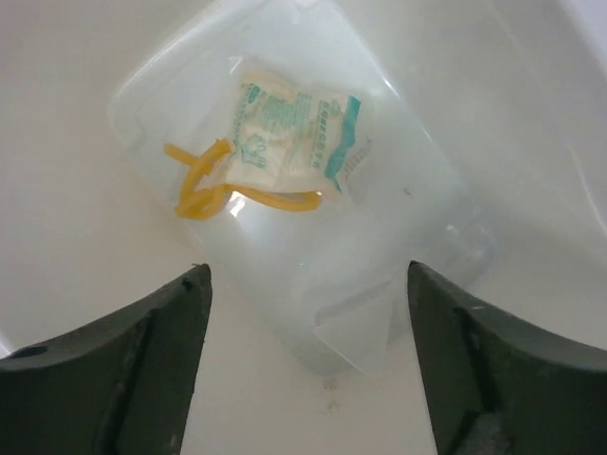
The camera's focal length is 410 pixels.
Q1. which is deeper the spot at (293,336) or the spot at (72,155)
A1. the spot at (293,336)

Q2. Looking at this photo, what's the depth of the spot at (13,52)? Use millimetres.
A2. 202 mm or so.

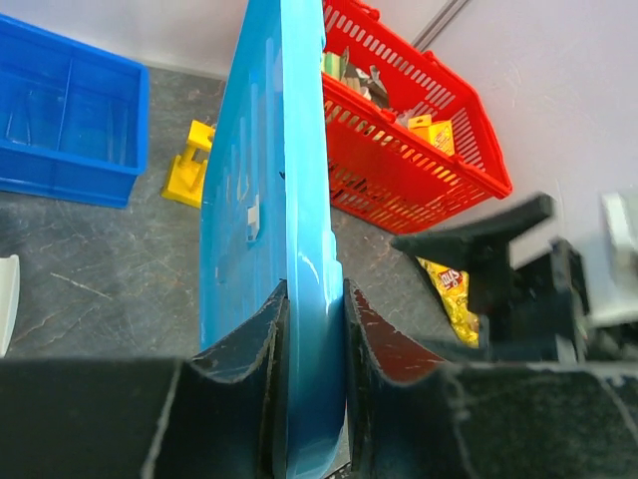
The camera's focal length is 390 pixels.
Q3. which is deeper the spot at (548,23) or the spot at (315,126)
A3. the spot at (548,23)

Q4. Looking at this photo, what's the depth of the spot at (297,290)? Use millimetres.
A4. 120 mm or so.

